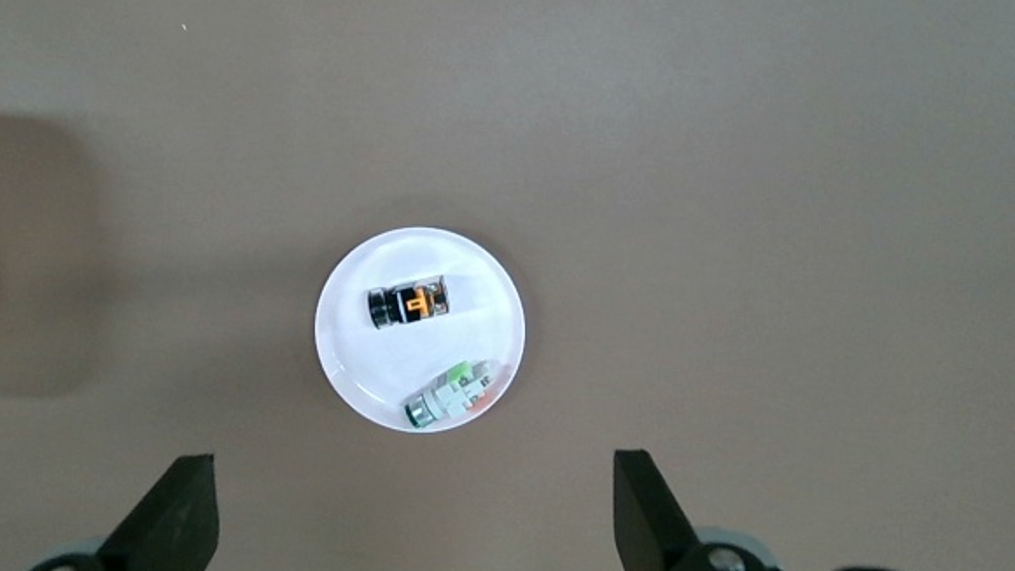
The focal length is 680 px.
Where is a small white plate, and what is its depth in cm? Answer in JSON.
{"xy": [375, 368], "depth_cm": 61.1}
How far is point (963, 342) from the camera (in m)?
0.607
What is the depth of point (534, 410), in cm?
61.9
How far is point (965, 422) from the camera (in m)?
0.615
